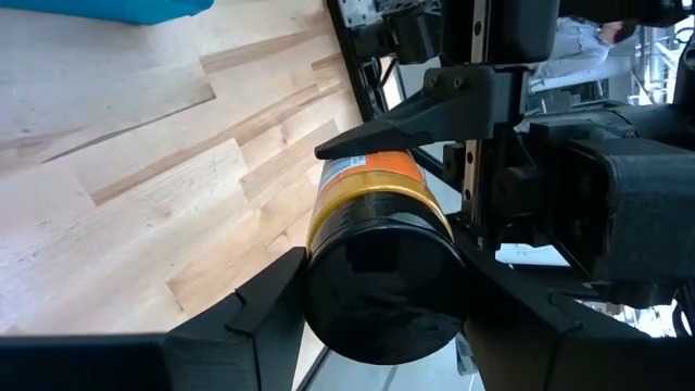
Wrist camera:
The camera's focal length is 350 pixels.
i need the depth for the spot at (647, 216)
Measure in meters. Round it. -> 0.12 meters
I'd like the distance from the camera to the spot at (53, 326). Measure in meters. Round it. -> 0.25 meters
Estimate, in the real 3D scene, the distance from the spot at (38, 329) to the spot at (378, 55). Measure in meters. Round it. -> 0.54 meters
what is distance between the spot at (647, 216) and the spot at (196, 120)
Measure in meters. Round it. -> 0.36 meters
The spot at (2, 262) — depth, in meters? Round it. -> 0.23 meters
